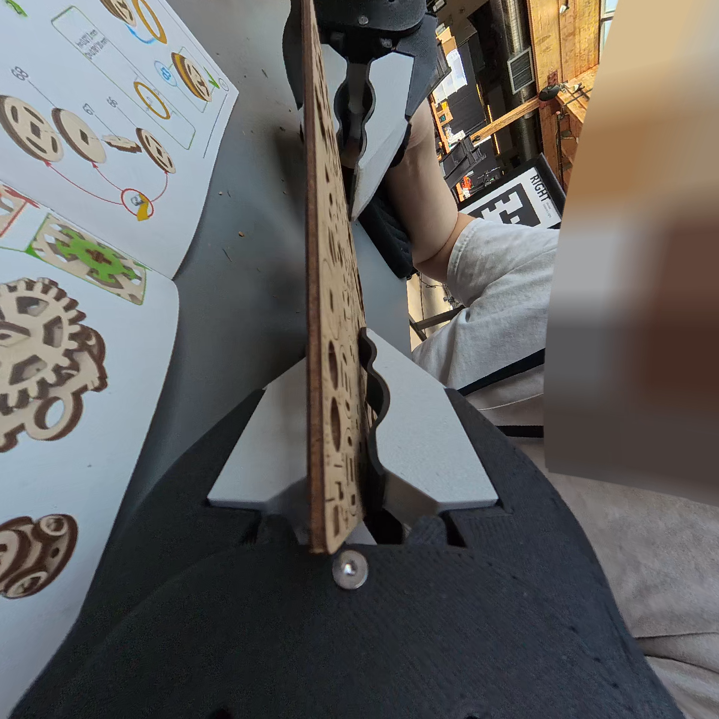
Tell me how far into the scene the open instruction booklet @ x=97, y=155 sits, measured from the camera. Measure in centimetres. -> ~10.0 centimetres
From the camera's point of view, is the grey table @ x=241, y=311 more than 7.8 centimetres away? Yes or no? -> yes
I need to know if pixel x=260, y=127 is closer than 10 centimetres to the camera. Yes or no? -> no
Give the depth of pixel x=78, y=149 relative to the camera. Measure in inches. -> ~3.8 inches
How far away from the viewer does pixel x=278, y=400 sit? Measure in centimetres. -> ~9.2 centimetres
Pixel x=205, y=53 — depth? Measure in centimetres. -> ~17.0 centimetres
